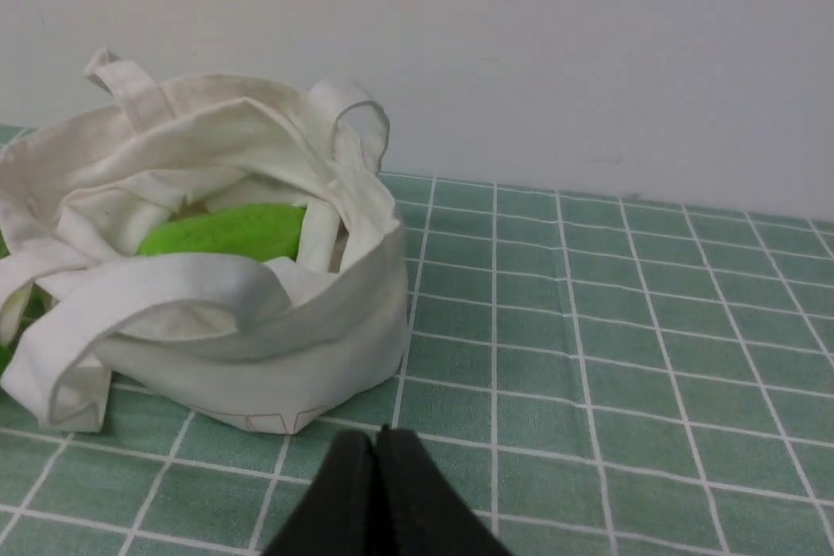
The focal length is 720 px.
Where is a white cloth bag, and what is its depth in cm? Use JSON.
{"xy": [257, 340], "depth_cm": 29.7}
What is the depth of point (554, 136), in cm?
57.1
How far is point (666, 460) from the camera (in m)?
0.37
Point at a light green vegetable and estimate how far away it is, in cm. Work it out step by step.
Position in the image: (253, 230)
Opposite edges: (157, 226), (300, 234)
Apparent size = √((300 − 157)² + (234 − 226)²) = 143 px
Actual size ≈ 8.6 cm
Distance = focal length × actual size ÷ apparent size = 720 × 8.6 ÷ 143 = 43.3 cm
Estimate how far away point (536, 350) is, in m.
0.43
